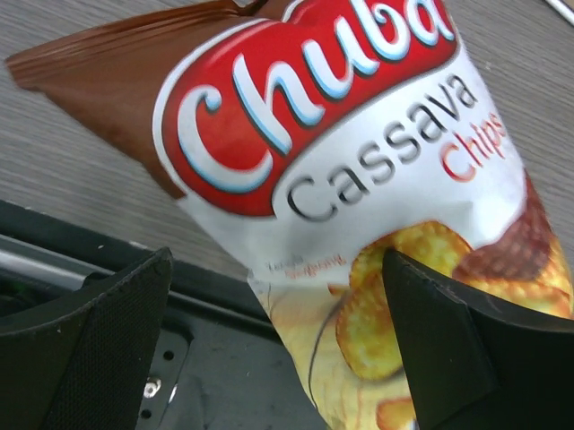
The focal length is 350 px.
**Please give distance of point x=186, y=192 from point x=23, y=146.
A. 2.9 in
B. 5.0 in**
B

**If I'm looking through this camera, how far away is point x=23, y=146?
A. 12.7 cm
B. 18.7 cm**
B

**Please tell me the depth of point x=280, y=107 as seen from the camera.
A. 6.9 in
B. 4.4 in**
B

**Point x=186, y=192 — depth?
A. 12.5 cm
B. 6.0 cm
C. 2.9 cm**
A

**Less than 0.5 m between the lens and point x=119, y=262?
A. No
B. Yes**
B

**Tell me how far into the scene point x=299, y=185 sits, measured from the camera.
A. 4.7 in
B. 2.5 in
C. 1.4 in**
A

